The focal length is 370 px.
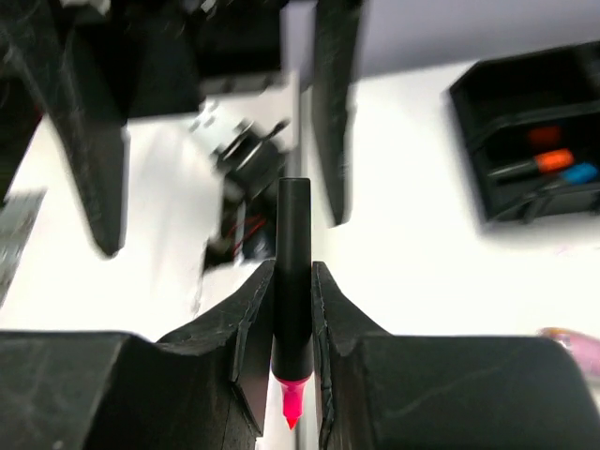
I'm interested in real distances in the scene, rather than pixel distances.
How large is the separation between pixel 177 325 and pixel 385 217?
339 mm

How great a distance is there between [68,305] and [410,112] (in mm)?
641

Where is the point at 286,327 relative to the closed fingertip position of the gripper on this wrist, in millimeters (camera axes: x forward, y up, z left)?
(-18, -19, 2)

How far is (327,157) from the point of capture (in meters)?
0.147

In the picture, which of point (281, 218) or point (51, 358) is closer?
point (51, 358)

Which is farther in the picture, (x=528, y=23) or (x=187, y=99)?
(x=528, y=23)

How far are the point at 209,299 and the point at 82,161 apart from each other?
43.3cm

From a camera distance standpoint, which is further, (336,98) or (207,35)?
(207,35)

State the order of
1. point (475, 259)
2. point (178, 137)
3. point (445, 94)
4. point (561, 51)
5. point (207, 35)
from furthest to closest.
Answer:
point (178, 137), point (445, 94), point (561, 51), point (475, 259), point (207, 35)

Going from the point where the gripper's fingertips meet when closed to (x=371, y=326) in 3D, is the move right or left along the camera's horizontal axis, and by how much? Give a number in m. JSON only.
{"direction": "right", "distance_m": 0.020}

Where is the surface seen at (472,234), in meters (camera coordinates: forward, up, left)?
(0.500, -0.017, -0.225)

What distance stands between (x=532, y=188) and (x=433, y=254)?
0.169 metres

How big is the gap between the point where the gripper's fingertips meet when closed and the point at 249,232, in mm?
423

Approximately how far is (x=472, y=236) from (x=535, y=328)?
0.134m

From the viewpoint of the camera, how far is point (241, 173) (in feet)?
1.512

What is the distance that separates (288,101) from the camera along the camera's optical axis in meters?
0.685

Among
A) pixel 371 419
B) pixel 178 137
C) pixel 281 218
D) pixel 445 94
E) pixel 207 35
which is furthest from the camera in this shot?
pixel 178 137

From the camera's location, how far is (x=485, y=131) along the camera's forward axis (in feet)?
1.649

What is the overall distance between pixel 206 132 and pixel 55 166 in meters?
0.485

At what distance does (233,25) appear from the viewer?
0.170m

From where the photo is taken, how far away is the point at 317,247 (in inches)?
21.26

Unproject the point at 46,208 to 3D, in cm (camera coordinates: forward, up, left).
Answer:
(69.0, 2.6, 49.6)

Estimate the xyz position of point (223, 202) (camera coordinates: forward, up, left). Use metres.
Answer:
(0.609, 0.032, 0.140)

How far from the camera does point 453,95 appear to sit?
1.892 feet

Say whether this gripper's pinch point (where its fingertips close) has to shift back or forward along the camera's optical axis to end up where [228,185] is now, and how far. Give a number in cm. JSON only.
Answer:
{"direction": "forward", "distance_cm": 33.6}

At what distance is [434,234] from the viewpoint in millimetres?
512

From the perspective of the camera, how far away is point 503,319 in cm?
44.3
